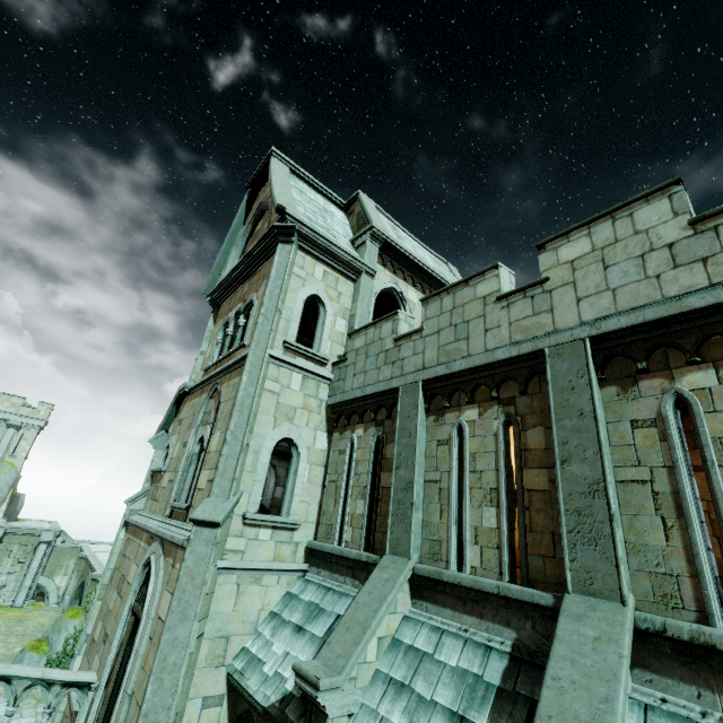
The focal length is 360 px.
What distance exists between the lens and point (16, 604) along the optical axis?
1206 inches

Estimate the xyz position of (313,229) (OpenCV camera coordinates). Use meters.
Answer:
(-1.44, -3.95, 10.85)

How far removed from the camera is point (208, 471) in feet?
29.6

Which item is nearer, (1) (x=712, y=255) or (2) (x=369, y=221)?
(1) (x=712, y=255)

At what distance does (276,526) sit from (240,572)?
1152 millimetres

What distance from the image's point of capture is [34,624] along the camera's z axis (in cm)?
2808

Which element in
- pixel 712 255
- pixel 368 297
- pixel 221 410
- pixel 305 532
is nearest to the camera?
pixel 712 255

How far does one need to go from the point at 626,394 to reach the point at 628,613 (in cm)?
260

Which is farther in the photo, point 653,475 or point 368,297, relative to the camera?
point 368,297

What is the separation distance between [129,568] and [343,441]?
7.60 meters

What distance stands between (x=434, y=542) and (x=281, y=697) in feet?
11.5

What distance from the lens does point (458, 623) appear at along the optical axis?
218 inches

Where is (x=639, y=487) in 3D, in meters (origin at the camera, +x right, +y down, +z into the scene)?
(3.44, 1.56, 4.46)

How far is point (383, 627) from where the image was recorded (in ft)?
19.0

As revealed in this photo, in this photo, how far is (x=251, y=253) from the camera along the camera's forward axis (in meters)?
12.0

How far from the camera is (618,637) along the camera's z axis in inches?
148

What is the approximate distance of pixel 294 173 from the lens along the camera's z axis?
1413 cm

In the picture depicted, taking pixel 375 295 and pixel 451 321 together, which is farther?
pixel 375 295

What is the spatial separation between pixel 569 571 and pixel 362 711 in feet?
11.5

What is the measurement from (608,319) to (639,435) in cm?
165

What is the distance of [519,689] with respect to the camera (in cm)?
433

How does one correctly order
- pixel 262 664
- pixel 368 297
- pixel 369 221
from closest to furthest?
pixel 262 664 → pixel 368 297 → pixel 369 221

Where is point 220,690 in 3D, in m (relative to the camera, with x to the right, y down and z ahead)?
(-2.74, 6.41, 7.03)
